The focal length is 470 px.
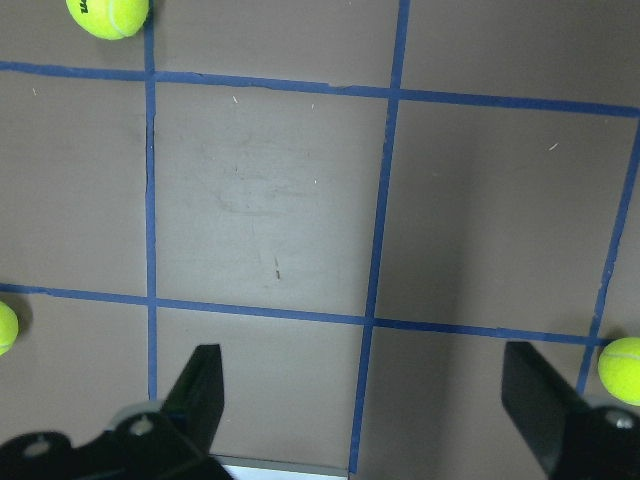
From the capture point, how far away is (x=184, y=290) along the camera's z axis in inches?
19.81

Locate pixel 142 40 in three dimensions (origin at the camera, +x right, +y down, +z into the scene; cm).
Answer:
(-17.6, -18.8, 44.3)

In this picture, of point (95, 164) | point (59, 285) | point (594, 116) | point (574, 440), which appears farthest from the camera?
point (59, 285)

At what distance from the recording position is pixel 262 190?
0.473 metres

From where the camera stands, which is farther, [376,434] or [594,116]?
[376,434]

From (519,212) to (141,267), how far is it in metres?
0.395

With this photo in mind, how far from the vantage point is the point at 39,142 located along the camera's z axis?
1.546 feet

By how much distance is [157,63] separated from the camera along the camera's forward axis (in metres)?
0.447

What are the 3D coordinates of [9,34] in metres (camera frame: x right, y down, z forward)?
(-0.307, -0.196, 0.447)

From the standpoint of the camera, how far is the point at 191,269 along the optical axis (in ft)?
1.630

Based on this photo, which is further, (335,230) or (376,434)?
(376,434)

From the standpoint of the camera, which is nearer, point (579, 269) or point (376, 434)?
point (579, 269)

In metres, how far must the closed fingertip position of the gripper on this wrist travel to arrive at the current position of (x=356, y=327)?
0.350

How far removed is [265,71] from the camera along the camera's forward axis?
17.49 inches

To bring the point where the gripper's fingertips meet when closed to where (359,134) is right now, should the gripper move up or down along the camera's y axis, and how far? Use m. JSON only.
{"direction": "up", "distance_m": 0.140}

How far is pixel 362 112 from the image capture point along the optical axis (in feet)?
1.474

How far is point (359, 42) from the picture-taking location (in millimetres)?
434

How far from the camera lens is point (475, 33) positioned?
427mm

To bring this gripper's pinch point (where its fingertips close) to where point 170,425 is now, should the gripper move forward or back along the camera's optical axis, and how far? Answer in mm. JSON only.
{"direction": "back", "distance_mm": 55}

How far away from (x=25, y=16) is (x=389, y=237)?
1.346 ft

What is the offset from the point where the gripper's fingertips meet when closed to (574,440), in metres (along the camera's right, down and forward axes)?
(0.041, 0.005, -0.059)

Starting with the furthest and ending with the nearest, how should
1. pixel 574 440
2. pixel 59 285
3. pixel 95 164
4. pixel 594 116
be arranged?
pixel 59 285 > pixel 95 164 > pixel 594 116 > pixel 574 440

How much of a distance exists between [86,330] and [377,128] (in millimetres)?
386

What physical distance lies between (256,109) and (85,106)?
0.558 ft

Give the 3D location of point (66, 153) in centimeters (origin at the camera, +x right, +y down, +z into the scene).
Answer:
(-26.5, -8.6, 47.3)

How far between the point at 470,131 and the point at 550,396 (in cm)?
37.4

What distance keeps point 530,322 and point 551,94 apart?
0.231m
